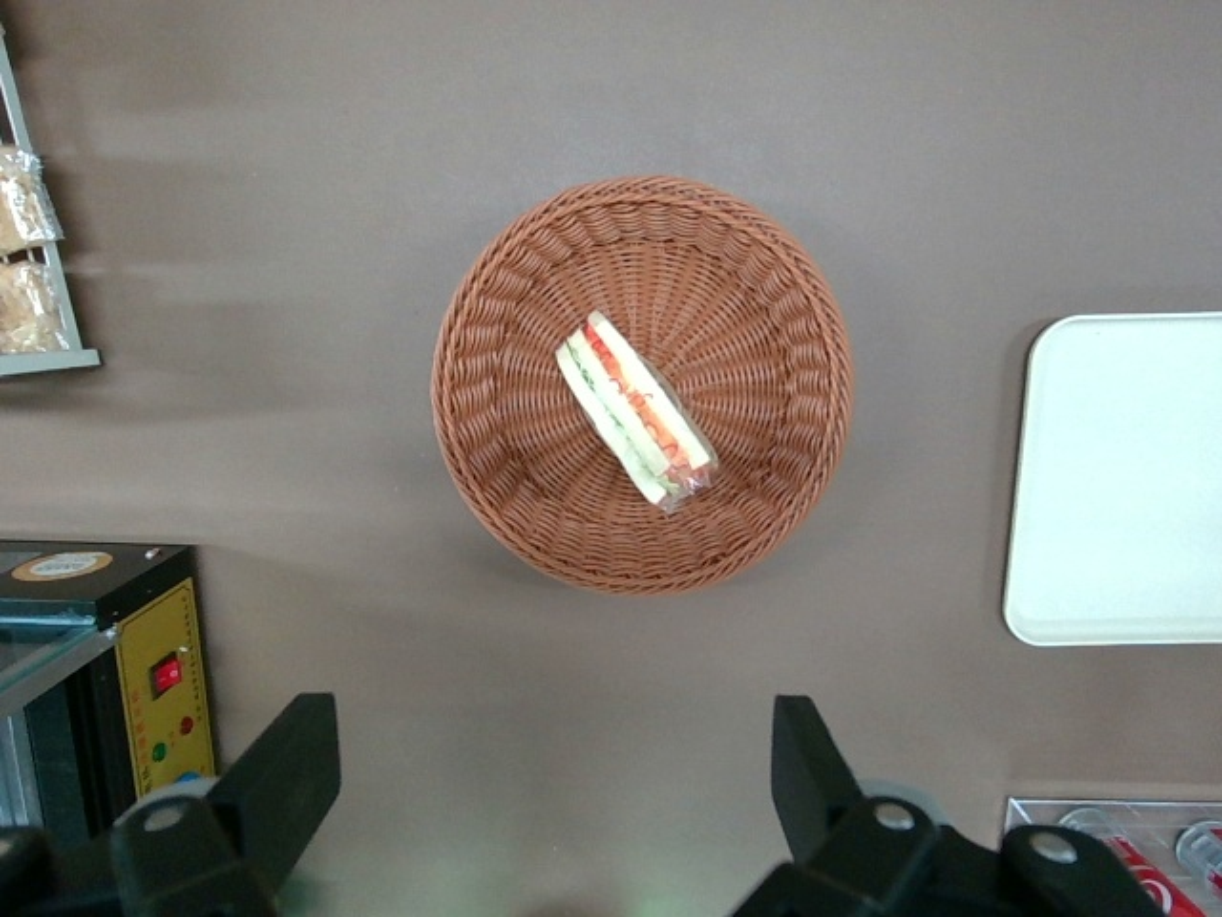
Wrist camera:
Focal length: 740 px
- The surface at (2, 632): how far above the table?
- 0.124 m
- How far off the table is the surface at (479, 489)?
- 0.046 m
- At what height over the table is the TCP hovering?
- 0.421 m
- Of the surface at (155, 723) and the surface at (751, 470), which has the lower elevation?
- the surface at (751, 470)
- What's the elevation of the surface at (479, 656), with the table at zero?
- 0.000 m
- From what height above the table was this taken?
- 0.568 m
